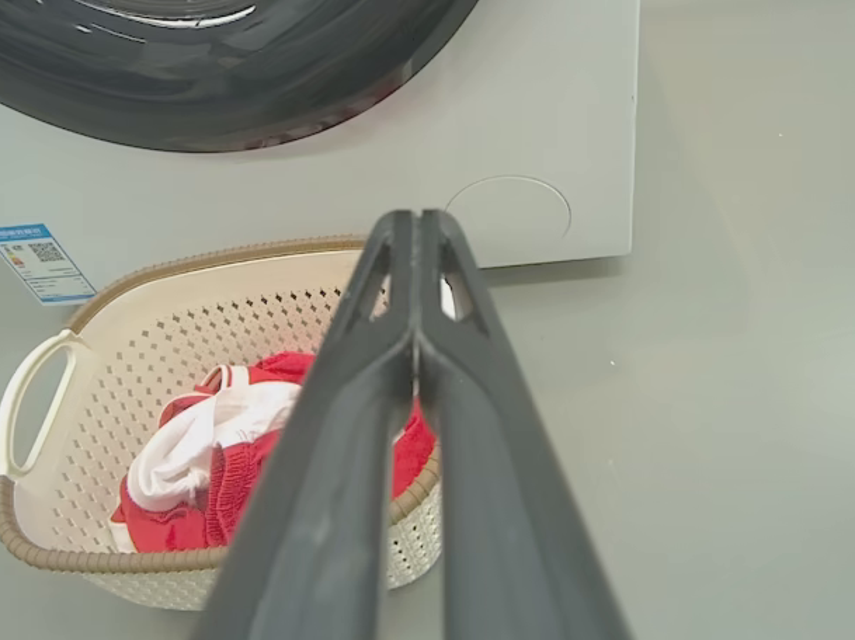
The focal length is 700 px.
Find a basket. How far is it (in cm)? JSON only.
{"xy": [221, 309], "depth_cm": 56.6}
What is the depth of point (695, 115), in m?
0.83
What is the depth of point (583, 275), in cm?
66.4
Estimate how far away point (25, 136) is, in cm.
55.2
